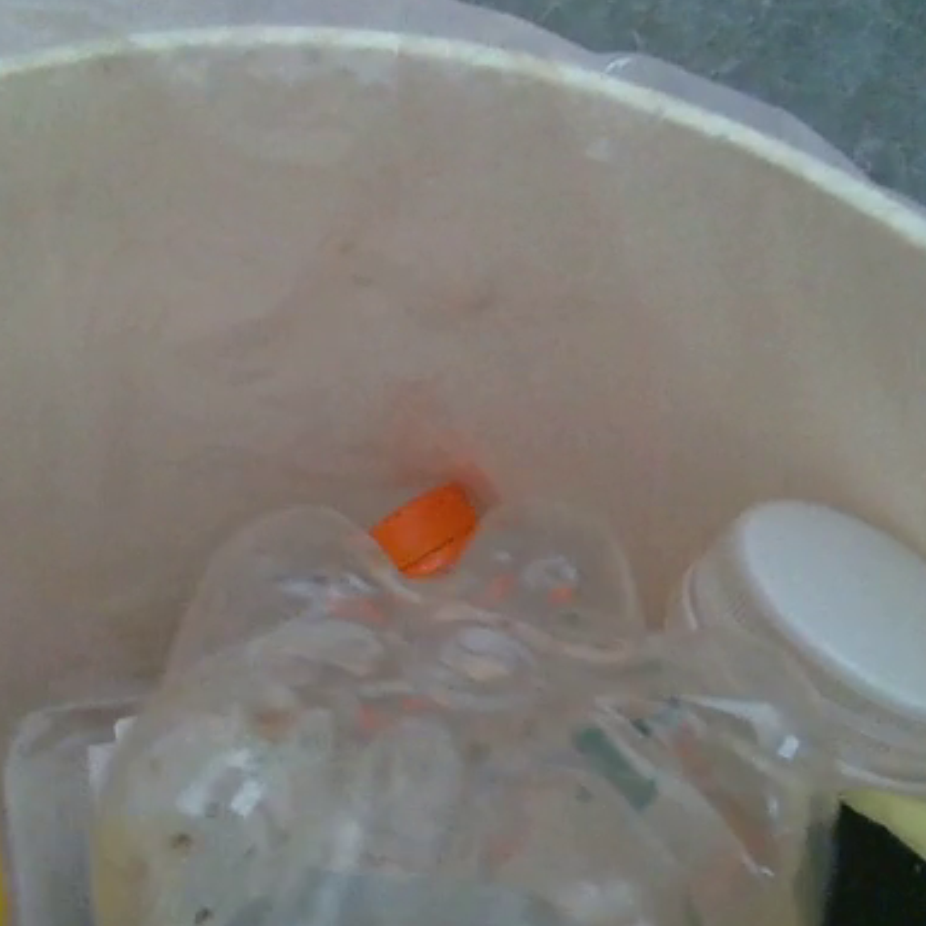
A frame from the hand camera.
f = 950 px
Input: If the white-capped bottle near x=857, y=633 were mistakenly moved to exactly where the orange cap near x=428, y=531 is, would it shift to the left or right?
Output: left
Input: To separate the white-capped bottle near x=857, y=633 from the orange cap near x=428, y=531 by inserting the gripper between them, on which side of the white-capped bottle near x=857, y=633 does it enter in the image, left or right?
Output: left
